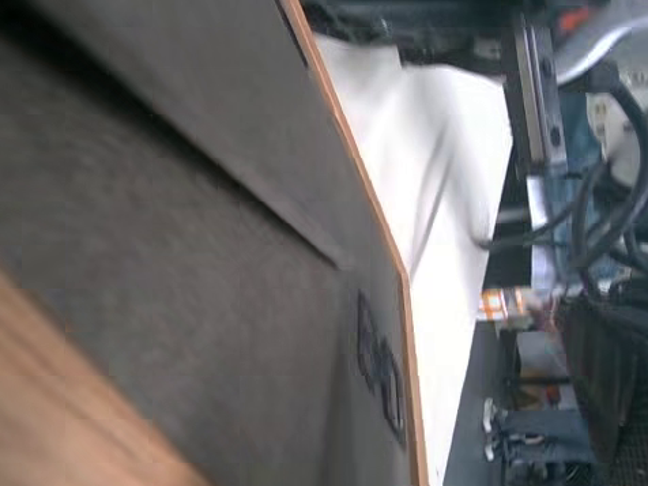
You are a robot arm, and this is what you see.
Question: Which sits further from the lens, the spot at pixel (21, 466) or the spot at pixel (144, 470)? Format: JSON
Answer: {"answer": "spot at pixel (144, 470)"}

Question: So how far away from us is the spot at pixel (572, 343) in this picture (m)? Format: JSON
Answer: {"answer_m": 0.091}

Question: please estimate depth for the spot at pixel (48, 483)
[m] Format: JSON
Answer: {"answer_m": 0.079}

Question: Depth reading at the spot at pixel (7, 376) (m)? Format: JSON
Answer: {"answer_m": 0.076}

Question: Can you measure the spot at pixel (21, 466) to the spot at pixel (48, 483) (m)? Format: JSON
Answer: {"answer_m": 0.006}

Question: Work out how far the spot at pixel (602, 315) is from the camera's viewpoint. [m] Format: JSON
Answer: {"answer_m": 0.083}

